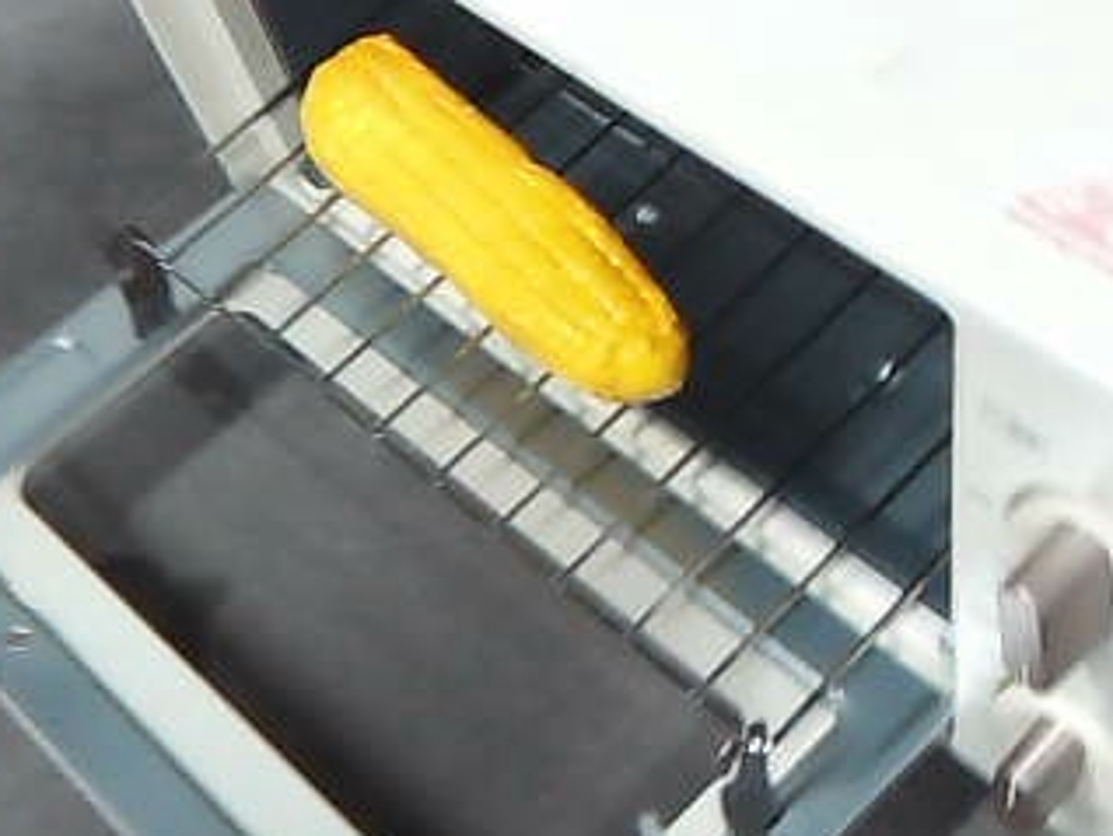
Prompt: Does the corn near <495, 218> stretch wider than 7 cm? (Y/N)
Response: N

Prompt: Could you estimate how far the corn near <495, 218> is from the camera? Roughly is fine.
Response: The corn near <495, 218> lies at roughly 0.37 m from the camera.

